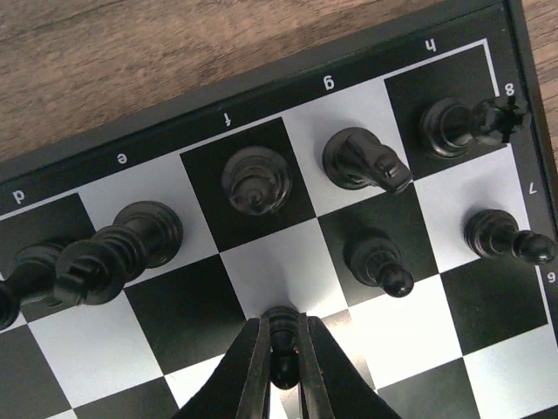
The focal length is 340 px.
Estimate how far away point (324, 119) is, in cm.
10.0
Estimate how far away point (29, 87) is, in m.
0.109
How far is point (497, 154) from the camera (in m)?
0.105
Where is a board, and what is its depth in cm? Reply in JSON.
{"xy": [462, 348], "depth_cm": 11.5}
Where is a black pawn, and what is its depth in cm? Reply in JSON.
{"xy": [493, 235], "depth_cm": 10.1}
